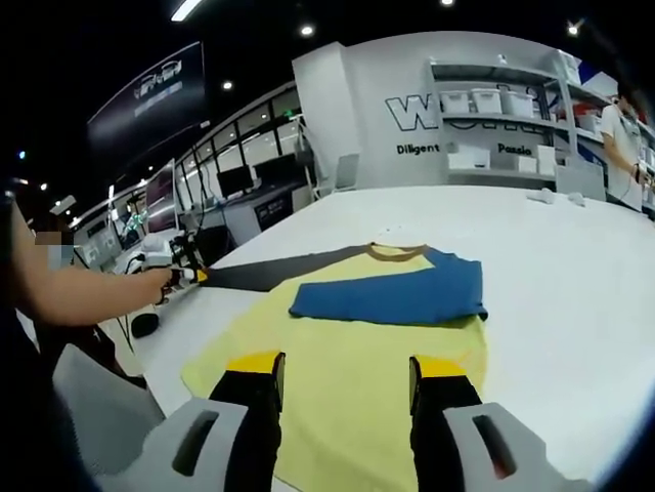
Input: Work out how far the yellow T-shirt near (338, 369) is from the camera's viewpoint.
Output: 9 in or so.
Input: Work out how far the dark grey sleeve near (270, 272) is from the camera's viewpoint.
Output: 18 in or so.
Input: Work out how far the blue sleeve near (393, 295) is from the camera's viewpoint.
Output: 12 in or so.
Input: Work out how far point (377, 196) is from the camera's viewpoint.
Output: 37 in or so.
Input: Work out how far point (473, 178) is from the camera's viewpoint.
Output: 80 in or so.
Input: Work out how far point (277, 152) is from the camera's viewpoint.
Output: 139 in or so.
